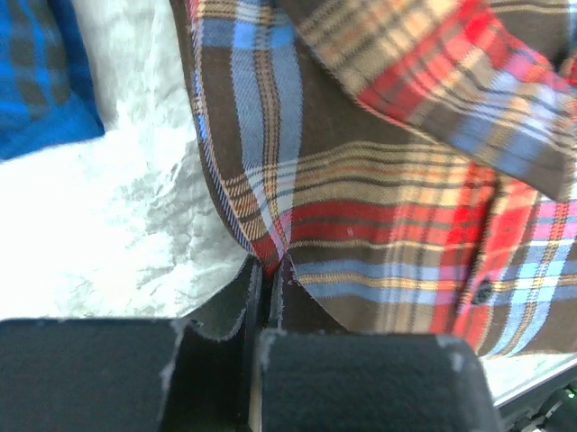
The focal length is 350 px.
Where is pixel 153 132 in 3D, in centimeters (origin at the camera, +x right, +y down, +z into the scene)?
(-5.0, -3.2, 13.2)

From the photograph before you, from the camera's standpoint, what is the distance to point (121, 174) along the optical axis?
0.13m

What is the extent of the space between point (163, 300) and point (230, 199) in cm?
6.8

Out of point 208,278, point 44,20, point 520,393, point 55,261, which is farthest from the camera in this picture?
point 520,393

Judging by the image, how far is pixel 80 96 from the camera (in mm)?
110

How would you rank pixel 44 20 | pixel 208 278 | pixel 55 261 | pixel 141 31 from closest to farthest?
pixel 44 20
pixel 141 31
pixel 55 261
pixel 208 278

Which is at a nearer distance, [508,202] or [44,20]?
[44,20]

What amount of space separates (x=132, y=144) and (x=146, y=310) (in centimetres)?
7.8

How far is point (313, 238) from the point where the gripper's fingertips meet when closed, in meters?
0.02

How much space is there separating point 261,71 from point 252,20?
0.053ft

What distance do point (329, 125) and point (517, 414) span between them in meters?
0.40

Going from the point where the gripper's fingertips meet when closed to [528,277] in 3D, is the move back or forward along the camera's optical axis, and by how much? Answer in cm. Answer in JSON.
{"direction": "forward", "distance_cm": 2.2}

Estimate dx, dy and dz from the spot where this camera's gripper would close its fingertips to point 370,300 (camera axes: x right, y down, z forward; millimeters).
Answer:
(43, 19, 9)

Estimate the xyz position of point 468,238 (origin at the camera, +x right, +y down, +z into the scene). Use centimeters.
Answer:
(8.3, 0.9, 16.1)

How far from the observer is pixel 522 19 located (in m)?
0.14

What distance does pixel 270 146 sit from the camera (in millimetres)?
133

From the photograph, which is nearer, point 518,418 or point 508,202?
point 508,202

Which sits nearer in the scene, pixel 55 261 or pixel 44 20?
pixel 44 20

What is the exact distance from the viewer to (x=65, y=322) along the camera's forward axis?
3.4 cm

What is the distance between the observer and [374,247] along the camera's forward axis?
153 mm

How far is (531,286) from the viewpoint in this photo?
0.566ft

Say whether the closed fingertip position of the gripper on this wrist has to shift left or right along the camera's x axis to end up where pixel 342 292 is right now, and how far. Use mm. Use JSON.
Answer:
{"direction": "right", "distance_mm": 30}

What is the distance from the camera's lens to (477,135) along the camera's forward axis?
129 mm

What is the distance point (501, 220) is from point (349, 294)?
0.254 feet

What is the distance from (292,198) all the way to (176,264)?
0.200 feet

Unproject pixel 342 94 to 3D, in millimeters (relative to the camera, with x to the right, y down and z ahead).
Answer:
(21, -47, 133)

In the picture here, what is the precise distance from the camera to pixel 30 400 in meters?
0.03
